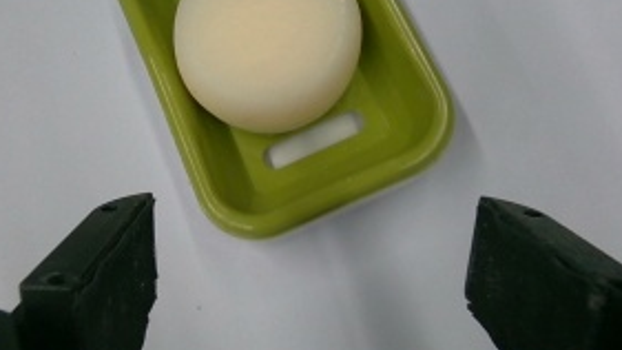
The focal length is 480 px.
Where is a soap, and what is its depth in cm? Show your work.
Position in the image: (268, 36)
Endpoints: (173, 36), (361, 36)
Apparent size = 361 - 173 = 188 px
Physical size: about 6.5 cm
Depth = focal length * physical size / apparent size = 480 * 6.5 / 188 = 16.6 cm
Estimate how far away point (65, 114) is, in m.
0.219
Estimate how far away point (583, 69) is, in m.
0.192
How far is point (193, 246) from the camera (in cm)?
20.0
